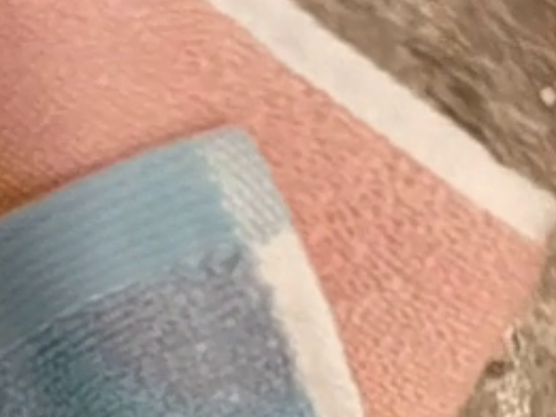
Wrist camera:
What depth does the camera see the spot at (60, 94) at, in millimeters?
Roughly 84 millimeters
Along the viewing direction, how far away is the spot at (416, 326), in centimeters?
Roughly 9.3 centimeters
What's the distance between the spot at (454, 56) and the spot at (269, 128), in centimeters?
Roughly 2.9 centimeters
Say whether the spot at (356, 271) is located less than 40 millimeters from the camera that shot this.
No
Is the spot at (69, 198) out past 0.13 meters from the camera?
No
